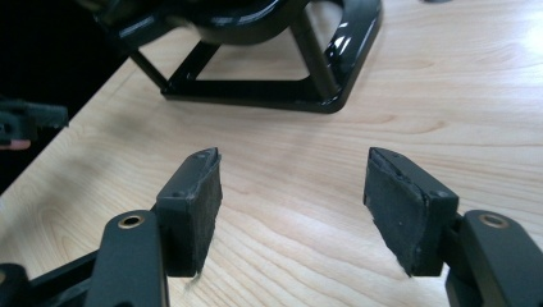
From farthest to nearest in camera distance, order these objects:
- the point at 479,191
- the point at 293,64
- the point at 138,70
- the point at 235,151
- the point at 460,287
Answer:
the point at 138,70 > the point at 293,64 > the point at 235,151 > the point at 479,191 > the point at 460,287

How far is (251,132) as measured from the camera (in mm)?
273

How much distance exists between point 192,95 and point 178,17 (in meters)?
0.119

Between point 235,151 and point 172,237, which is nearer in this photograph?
point 172,237

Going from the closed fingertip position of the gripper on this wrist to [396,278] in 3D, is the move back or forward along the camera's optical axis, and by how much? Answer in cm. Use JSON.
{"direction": "forward", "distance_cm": 3.9}

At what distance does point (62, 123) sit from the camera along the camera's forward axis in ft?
1.055

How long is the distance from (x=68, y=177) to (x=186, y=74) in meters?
0.225

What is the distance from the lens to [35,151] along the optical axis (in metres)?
0.506

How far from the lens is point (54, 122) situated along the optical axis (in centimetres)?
31.7

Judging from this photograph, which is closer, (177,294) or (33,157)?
(177,294)

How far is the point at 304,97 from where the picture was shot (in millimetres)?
248

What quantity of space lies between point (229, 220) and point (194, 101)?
188mm

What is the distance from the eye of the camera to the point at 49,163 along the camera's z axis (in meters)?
0.452

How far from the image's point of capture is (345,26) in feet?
0.928

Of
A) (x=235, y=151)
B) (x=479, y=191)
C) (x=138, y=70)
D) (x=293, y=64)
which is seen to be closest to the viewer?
(x=479, y=191)

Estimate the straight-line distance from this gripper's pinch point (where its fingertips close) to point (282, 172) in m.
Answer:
0.116

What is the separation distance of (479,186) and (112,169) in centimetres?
37.5

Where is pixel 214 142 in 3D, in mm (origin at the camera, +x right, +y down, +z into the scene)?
(-58, -11, 289)

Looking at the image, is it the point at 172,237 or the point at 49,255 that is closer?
the point at 172,237

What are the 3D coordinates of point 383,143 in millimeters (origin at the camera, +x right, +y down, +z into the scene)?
(82, -7, 202)

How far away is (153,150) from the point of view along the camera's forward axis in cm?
33.4

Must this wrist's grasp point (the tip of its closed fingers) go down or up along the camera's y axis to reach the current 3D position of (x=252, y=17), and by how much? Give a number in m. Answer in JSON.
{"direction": "up", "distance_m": 0.092}

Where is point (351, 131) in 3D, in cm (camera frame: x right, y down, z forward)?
(6.4, -1.7, 22.0)

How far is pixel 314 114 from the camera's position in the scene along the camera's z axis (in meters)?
0.248

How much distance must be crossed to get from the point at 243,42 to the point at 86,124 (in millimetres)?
413

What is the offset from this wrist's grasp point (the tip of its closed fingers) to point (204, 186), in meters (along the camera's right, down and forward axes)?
(-0.028, 0.003, -0.034)

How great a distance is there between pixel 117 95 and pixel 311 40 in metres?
0.416
